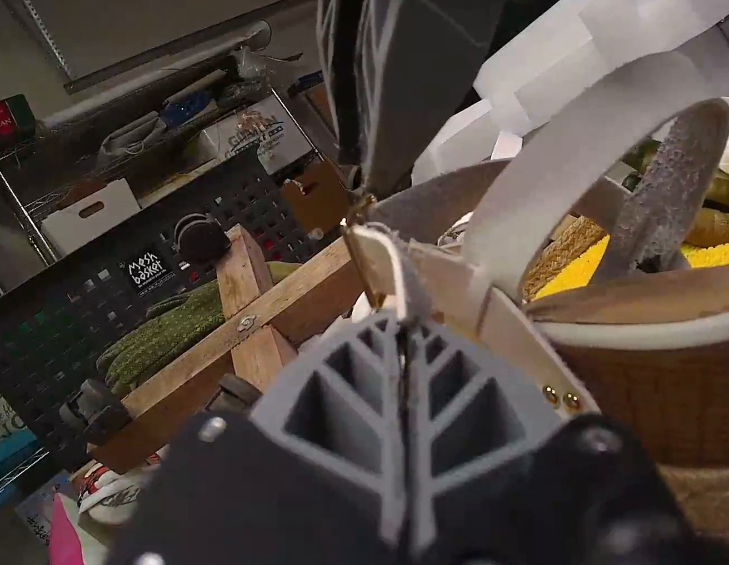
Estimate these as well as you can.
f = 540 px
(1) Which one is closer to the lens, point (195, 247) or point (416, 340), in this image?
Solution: Point (416, 340).
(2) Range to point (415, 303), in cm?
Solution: 11.8 cm.
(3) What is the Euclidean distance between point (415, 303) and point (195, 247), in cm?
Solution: 44.7 cm.
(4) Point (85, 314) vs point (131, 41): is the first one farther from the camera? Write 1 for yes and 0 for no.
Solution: 0
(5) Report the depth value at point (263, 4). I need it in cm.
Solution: 289.8 cm.
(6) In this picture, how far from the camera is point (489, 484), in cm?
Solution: 7.0 cm.
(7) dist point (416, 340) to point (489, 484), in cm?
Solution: 4.1 cm.
